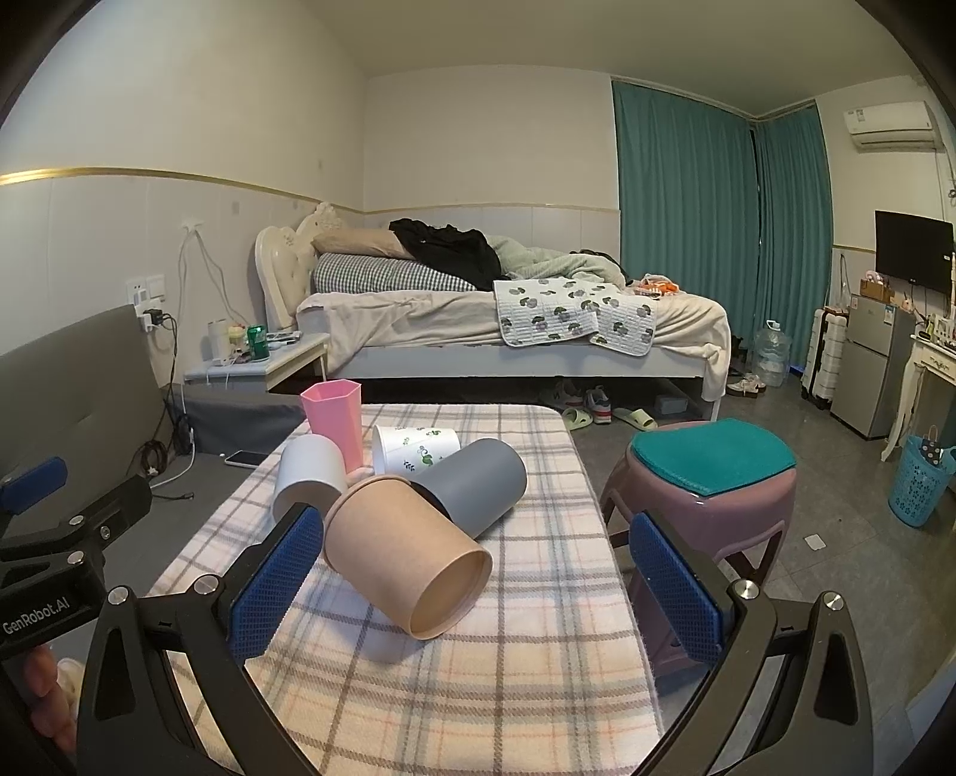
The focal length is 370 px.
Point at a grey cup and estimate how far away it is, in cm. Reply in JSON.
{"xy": [479, 480], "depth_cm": 29.0}
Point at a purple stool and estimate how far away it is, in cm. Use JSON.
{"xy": [725, 523], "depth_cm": 38.7}
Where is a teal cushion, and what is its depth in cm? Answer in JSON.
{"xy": [708, 459], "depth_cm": 47.4}
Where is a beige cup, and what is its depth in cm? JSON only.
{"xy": [389, 542], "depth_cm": 20.0}
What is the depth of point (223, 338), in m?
1.066
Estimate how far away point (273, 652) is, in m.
0.177
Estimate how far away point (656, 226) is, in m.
2.601
